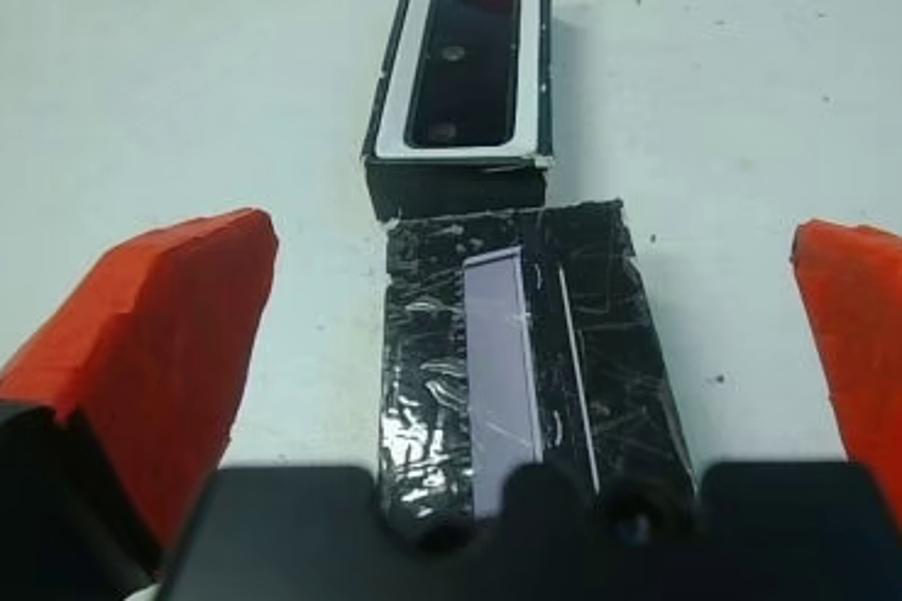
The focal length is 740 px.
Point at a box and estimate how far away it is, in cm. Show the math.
Location: (465, 91)
Edges: (376, 89), (547, 86)
Apparent size = √((547 - 376)² + (89 - 86)²) = 171 px
Real size ≈ 5.0 cm
Distance from the camera = focal length × real size / apparent size = 740 × 5.0 / 171 = 21.6 cm
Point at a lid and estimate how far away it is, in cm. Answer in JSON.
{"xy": [517, 375], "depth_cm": 14.6}
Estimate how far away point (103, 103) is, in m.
0.256
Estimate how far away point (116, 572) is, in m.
0.083
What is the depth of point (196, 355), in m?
0.097
